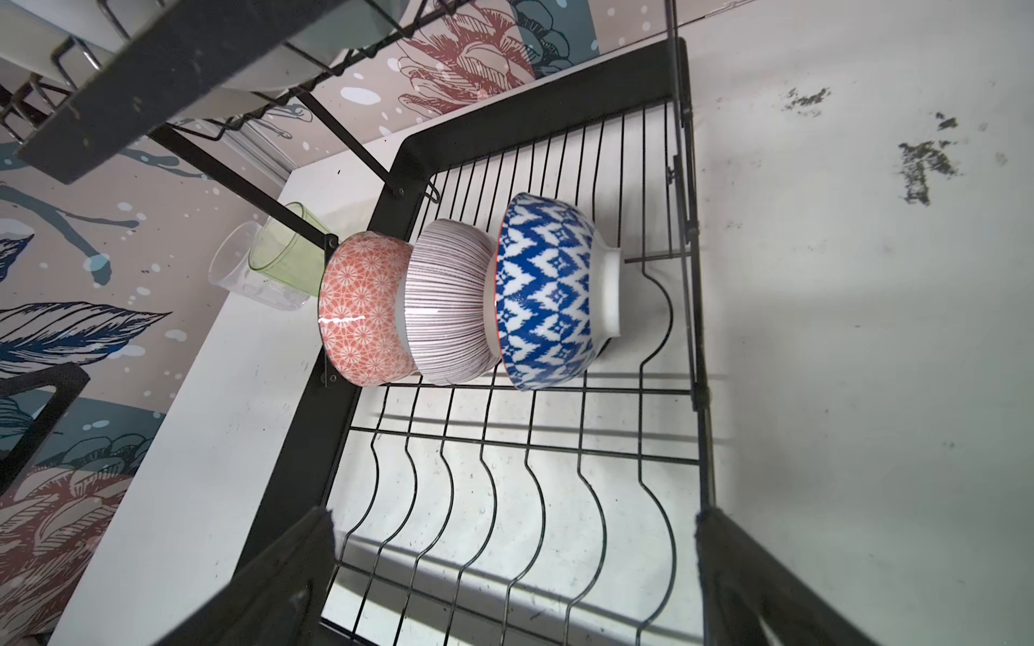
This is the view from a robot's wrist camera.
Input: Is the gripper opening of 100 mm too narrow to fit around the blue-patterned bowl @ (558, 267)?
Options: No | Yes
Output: No
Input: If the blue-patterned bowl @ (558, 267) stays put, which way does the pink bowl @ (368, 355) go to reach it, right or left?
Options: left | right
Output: right
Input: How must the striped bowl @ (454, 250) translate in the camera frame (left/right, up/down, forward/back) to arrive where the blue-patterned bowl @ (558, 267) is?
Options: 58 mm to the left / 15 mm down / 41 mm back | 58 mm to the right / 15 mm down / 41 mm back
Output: 58 mm to the right / 15 mm down / 41 mm back
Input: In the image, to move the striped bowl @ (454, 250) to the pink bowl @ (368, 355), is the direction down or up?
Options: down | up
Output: down
